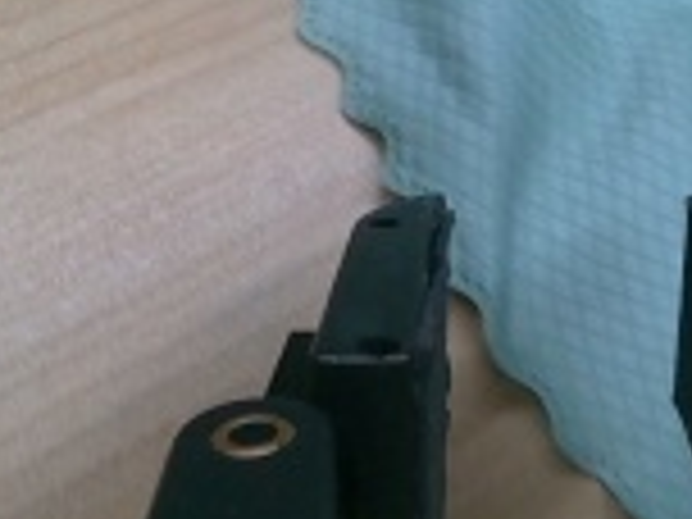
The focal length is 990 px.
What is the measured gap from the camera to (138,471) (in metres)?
0.117

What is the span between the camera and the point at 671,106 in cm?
13.7

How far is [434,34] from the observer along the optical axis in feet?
0.459

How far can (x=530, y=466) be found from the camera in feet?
0.388

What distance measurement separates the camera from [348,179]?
13.1cm

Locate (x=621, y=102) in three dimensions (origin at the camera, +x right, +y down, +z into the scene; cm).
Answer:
(4.0, -2.3, 13.7)

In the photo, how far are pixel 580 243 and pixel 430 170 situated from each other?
22mm

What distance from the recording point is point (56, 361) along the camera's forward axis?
121 mm

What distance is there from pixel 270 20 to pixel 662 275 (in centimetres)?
6.5

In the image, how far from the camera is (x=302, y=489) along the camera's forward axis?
0.065 m

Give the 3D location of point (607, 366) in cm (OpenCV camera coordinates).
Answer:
(3.3, 1.4, 12.3)

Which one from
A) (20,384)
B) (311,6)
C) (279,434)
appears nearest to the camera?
(279,434)

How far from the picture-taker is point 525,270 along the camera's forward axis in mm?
127

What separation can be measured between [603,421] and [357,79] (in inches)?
2.23

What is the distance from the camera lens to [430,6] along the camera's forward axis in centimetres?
14.2

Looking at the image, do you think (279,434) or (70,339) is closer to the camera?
(279,434)

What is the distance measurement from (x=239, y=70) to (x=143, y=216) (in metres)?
0.024

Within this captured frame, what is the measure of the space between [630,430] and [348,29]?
67mm

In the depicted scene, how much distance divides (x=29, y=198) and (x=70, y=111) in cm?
1.3

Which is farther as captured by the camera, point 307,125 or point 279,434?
point 307,125

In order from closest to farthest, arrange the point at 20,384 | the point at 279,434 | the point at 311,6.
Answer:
the point at 279,434 → the point at 20,384 → the point at 311,6

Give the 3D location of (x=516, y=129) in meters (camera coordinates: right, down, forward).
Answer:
(0.024, -0.018, 0.135)

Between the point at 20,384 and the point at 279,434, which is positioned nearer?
the point at 279,434
